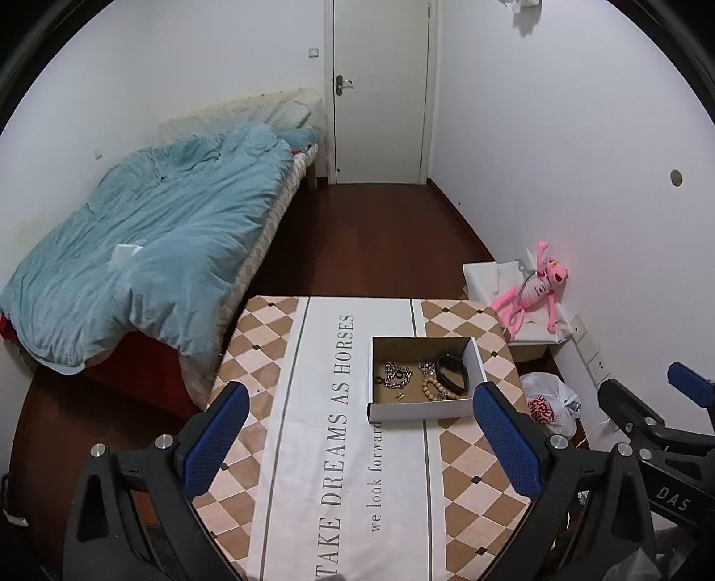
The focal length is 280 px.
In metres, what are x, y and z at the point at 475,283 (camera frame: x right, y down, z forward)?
(0.468, -0.083, 1.041)

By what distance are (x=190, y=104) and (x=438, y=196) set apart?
8.040 ft

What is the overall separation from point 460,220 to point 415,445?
1.768 metres

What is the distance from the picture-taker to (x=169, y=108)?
62.57 inches

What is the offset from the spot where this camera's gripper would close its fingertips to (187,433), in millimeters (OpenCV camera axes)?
(-56, 8, -60)

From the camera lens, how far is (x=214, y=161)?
1333 millimetres

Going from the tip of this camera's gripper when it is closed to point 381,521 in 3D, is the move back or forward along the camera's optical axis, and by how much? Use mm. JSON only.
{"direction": "forward", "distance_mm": 159}

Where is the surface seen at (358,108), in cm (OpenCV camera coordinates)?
(-0.8, -165.6, 190.4)

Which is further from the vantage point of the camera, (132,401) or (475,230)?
(475,230)

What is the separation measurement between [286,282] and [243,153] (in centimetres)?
76.4

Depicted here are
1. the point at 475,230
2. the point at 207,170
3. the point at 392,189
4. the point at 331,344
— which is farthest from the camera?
the point at 392,189

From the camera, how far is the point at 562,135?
0.675 m

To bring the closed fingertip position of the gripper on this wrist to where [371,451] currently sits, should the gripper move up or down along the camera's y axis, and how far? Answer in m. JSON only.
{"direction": "down", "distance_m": 0.186}

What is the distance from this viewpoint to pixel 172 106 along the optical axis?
158.2 centimetres

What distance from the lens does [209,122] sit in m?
1.725

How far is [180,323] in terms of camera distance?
438 millimetres

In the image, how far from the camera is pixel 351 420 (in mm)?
408

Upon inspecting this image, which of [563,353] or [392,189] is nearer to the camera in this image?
[563,353]

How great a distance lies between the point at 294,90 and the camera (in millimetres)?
1673

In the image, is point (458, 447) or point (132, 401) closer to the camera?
point (458, 447)

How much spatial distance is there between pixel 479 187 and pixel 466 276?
2.486 ft

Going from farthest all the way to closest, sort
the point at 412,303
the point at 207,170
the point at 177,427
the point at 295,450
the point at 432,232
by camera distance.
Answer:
the point at 432,232, the point at 207,170, the point at 177,427, the point at 412,303, the point at 295,450

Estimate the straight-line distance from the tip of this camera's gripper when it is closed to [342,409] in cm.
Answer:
32.3

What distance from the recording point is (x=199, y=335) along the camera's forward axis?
46.2cm

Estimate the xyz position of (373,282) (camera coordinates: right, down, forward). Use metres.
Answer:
(0.071, -0.107, 1.372)

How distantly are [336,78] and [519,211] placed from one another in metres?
1.807

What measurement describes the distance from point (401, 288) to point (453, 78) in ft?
5.490
